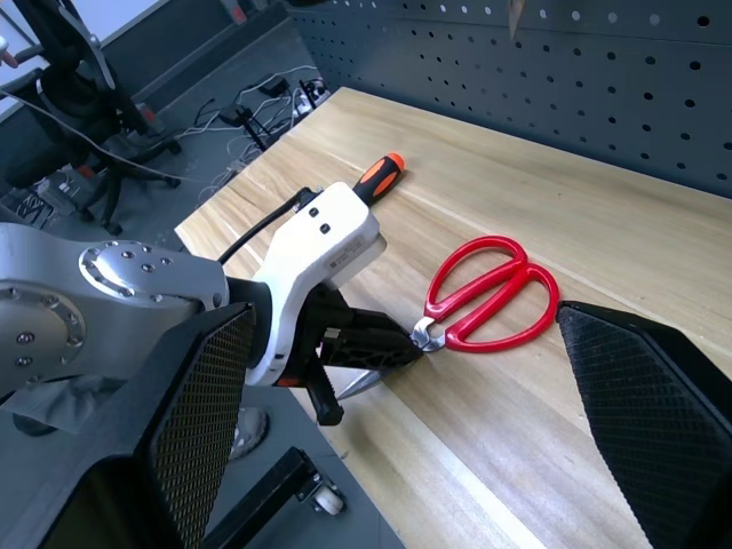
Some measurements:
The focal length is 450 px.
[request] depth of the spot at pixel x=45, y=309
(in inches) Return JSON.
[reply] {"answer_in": 6.5}
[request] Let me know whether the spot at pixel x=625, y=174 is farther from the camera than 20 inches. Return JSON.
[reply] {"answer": false}
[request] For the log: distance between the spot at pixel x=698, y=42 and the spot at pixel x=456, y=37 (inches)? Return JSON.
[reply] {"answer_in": 7.2}
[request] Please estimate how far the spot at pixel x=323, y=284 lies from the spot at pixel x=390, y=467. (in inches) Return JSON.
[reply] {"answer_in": 4.7}
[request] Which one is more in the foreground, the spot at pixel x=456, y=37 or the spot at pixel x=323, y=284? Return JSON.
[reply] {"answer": "spot at pixel x=323, y=284"}
